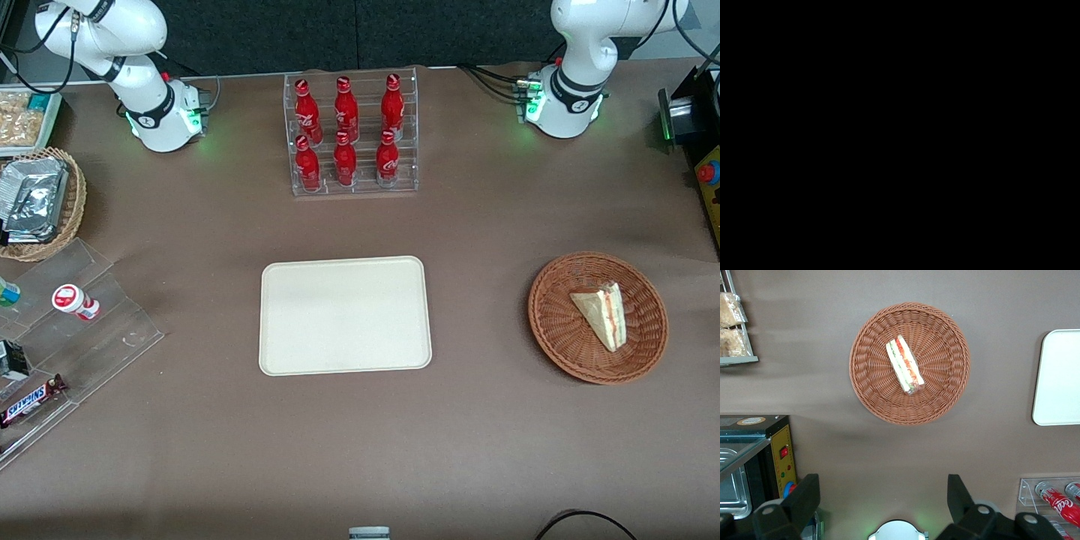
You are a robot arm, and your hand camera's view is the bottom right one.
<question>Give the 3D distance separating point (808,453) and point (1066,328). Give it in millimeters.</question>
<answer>784 millimeters</answer>
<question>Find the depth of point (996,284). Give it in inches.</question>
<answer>21.1 inches</answer>
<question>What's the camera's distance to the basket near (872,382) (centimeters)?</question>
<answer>57.5 centimeters</answer>
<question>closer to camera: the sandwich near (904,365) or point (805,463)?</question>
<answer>The sandwich near (904,365)</answer>
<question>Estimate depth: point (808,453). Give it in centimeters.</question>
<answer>63.4 centimeters</answer>
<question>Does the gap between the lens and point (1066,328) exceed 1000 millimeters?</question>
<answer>No</answer>
